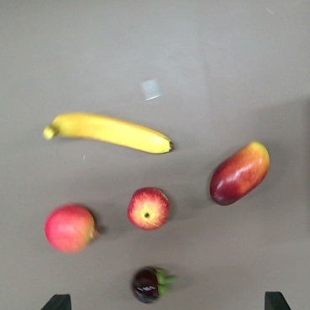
Question: In the wrist view, how should the gripper be shifted to sit in line with the banana at (108, 132) (mm)?
Answer: 119 mm to the left / 101 mm up

Question: Measure the sideways offset of the apple at (149, 208) from the jaws. Give it in mm.
Answer: 57 mm to the left

Question: Determine the axial distance between the fingertips and the apple at (149, 208). Give it in mm.
Answer: 354 mm

